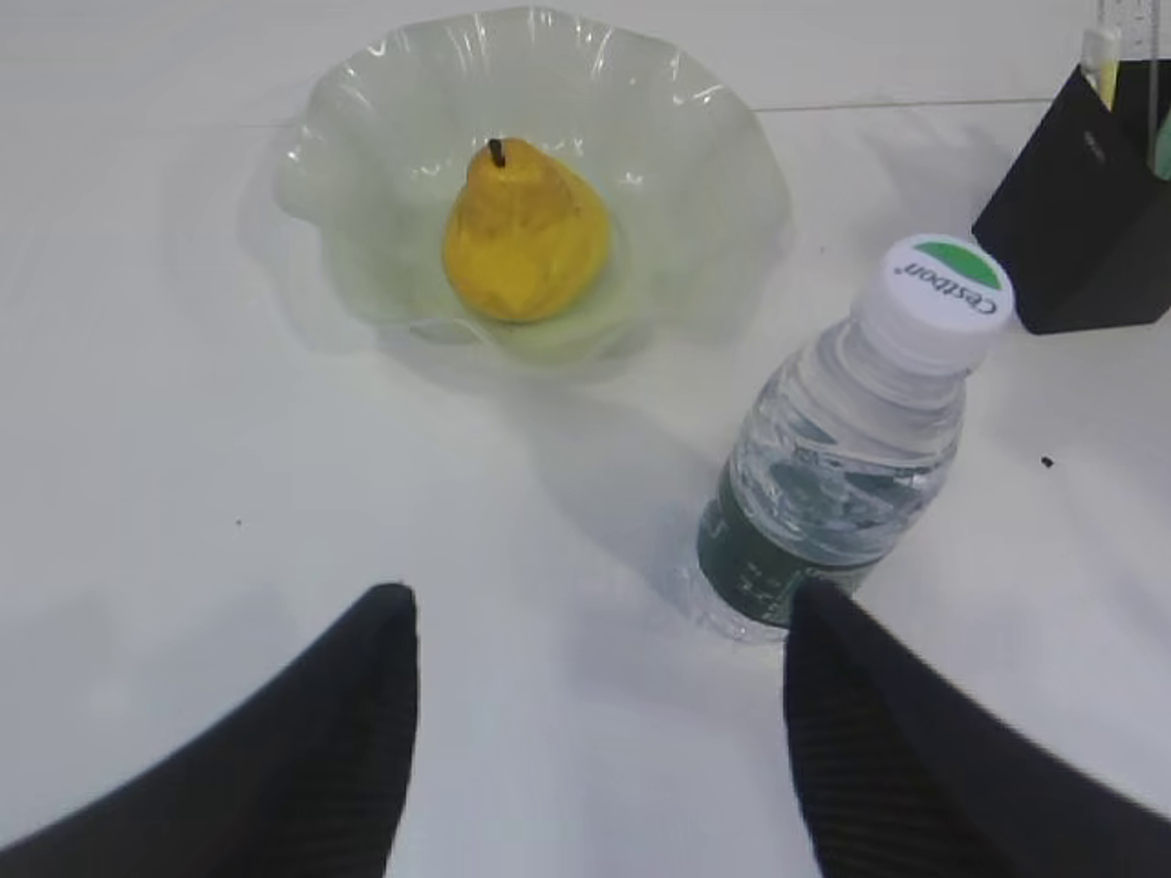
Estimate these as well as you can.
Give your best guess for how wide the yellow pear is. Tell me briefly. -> 6.9 cm, roughly.
